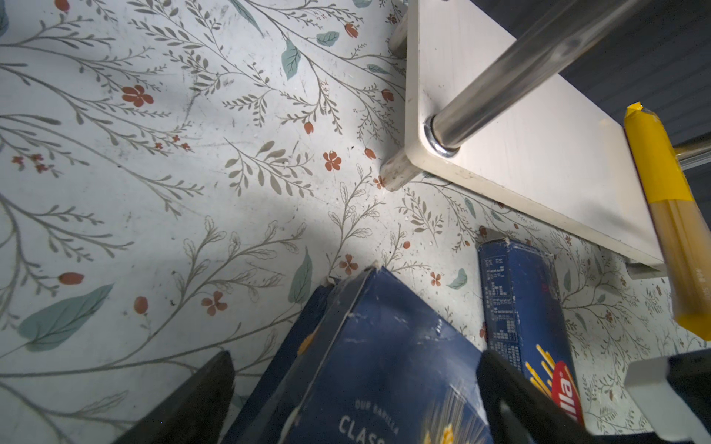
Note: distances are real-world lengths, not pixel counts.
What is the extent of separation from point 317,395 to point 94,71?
20.6 centimetres

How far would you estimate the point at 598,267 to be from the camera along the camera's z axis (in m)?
0.357

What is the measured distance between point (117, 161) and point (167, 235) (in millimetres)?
48

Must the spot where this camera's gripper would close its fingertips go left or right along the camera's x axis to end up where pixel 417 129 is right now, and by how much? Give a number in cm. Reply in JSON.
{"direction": "right", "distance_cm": 4.1}

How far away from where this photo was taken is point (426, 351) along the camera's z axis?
113 mm

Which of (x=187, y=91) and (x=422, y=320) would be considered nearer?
(x=422, y=320)

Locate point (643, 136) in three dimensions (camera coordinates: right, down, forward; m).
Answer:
(0.402, -0.111, 0.349)

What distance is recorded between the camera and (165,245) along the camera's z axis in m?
0.138

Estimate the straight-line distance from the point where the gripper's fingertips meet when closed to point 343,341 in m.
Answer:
0.009

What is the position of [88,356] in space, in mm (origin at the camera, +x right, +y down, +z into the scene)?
(-123, 58, 114)

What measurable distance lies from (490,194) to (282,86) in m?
0.185

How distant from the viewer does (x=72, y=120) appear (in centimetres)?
13.5

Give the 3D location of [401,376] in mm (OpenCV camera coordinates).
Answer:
(19, 61, 104)

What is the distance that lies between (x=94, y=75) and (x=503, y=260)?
31.0 cm

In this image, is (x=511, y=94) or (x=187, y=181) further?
(x=187, y=181)

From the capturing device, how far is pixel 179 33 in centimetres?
17.5

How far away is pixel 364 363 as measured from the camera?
0.099 m

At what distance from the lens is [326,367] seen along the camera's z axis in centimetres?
9.2

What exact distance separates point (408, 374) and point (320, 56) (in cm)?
24.4

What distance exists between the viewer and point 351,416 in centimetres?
9.1

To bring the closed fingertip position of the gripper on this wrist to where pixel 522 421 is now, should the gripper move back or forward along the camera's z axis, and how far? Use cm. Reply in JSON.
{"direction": "back", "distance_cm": 2.3}

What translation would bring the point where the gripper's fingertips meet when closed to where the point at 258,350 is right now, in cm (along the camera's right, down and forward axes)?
(-5.6, 1.9, 5.1)

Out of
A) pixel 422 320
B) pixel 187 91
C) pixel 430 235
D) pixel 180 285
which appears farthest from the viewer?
pixel 430 235

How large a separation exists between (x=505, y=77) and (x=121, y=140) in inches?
8.29

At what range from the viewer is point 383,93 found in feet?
0.834

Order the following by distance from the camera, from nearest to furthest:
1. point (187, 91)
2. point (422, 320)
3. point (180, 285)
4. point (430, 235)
point (422, 320)
point (180, 285)
point (187, 91)
point (430, 235)
